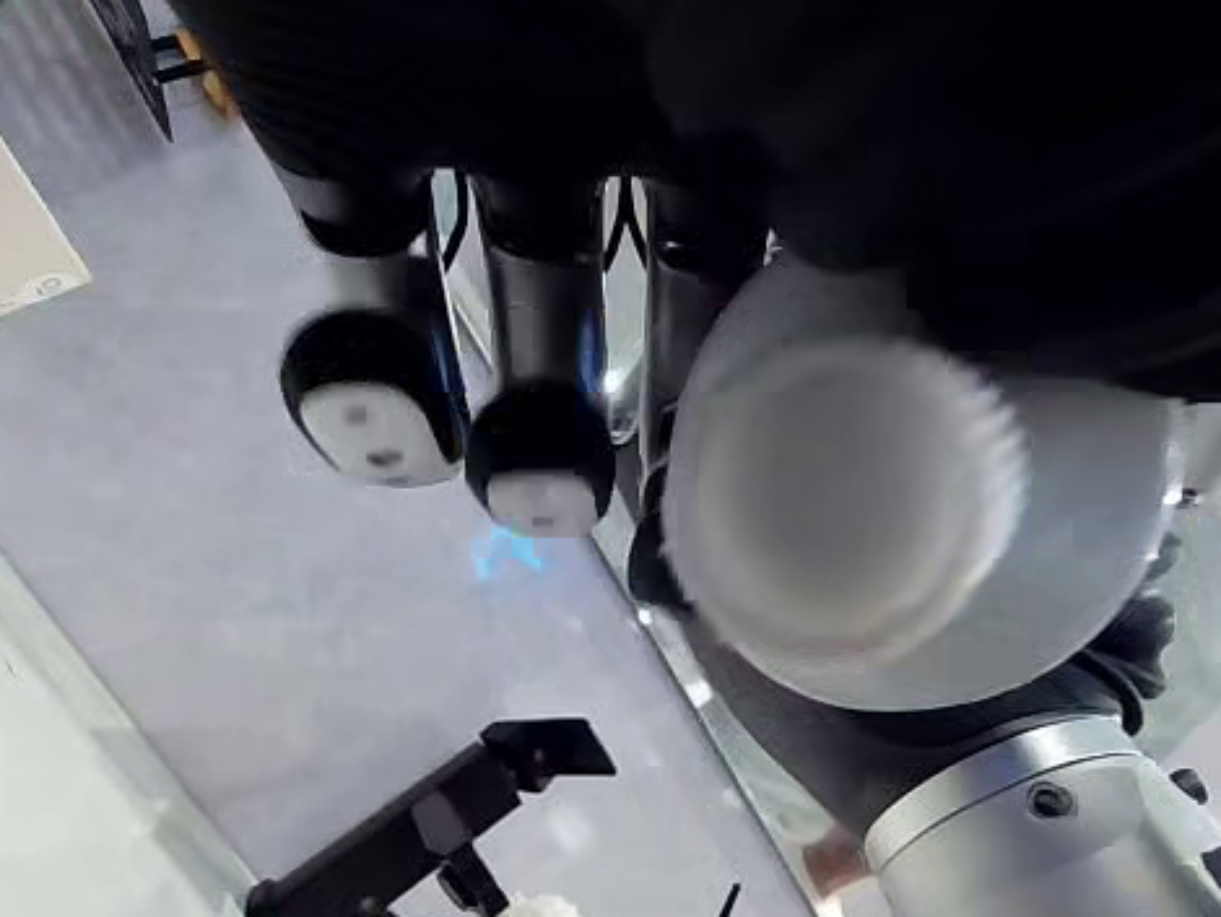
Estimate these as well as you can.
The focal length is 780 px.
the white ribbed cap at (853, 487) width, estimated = 4.4 centimeters
